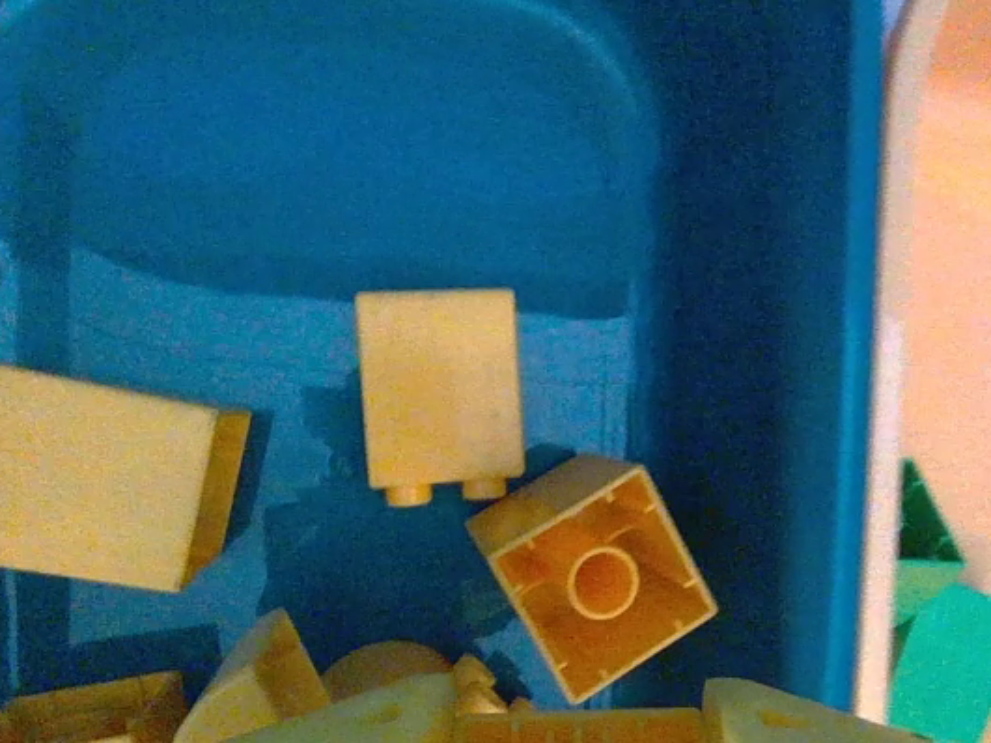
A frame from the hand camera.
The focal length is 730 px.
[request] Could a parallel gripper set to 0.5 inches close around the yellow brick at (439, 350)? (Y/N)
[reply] N
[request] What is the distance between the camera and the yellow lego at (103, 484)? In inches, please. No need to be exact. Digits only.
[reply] 5
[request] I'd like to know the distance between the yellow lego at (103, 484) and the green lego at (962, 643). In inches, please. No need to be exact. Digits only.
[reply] 7
